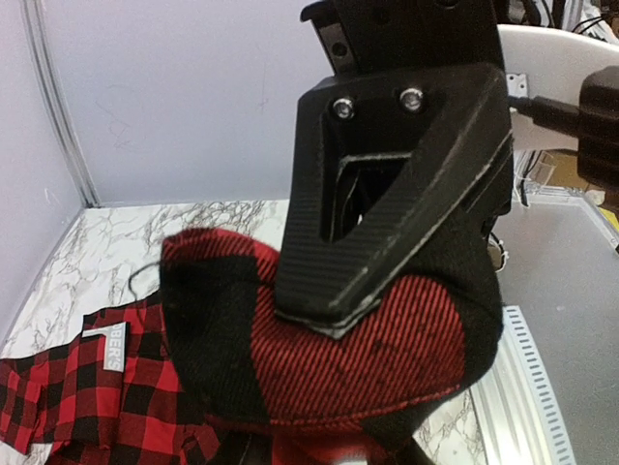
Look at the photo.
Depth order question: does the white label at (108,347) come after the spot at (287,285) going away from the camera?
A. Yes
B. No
A
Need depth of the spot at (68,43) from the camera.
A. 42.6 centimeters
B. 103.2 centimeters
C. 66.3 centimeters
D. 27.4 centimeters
A
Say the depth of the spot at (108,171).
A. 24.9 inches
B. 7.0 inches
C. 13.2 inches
A
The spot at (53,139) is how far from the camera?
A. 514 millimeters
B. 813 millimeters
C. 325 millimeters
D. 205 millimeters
A
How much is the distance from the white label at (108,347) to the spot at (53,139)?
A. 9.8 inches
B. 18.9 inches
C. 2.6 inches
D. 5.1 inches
B
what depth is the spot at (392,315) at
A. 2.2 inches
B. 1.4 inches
A
